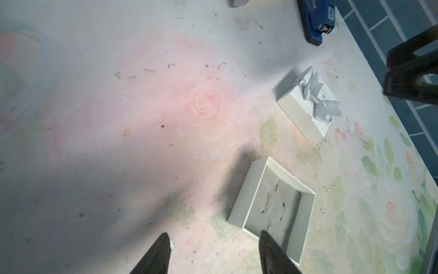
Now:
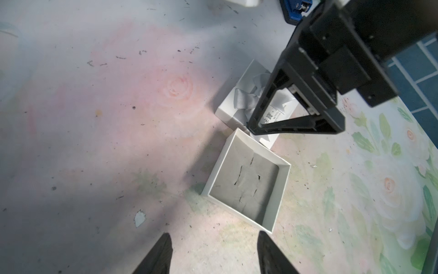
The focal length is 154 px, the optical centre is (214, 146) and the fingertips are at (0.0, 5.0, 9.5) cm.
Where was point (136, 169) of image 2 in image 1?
[165, 194]
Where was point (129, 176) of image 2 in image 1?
[158, 201]
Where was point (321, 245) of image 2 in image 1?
[333, 269]
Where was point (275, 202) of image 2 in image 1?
[301, 232]
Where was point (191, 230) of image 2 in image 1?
[217, 257]
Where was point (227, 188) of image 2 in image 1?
[256, 217]
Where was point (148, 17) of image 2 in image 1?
[177, 26]
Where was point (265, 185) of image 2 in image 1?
[289, 212]
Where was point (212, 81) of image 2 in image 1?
[238, 100]
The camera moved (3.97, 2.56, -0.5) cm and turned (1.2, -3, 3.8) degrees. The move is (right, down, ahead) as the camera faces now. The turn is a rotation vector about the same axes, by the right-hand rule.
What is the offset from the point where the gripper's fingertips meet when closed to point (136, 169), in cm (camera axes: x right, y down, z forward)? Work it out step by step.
In image 1: (165, 194)
Lens distortion: small
Without the rotation = (165, 194) rotated by (-1.2, 3, -3.8) degrees = (177, 200)
Shift in x = 177 - 136 = 41 px
Pixels from centre = 177 - 214 = -37 px
Depth = (focal length × move right - pixels from centre × move ahead) / shift = (154 × 3.97 - (-37) × (-0.5)) / 41 = (611.38 - 18.5) / 41 = 592.88 / 41 = 14.5 cm
Right of the camera ≈ -7.4 cm
Down from the camera ≈ 2.0 cm
From the fingertips = (right, down, depth) - fingertips = (-7.4, 2.0, 14.5) - (0.0, 5.0, 9.5) = (-7.4, -3.0, 5.0) cm
Would closing now pinch that exact spot? no
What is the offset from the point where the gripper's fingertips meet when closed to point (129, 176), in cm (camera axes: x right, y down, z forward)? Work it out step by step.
In image 1: (158, 201)
Lens distortion: small
Without the rotation = (158, 201) rotated by (-1.2, 3, -3.8) degrees = (170, 207)
Shift in x = 170 - 129 = 41 px
Pixels from centre = 170 - 214 = -44 px
Depth = (focal length × move right - pixels from centre × move ahead) / shift = (154 × 3.97 - (-44) × (-0.5)) / 41 = (611.38 - 22) / 41 = 589.38 / 41 = 14.4 cm
Right of the camera ≈ -7.9 cm
Down from the camera ≈ 2.6 cm
From the fingertips = (right, down, depth) - fingertips = (-7.9, 2.6, 14.4) - (0.0, 5.0, 9.5) = (-7.9, -2.4, 4.9) cm
Would closing now pinch that exact spot? no
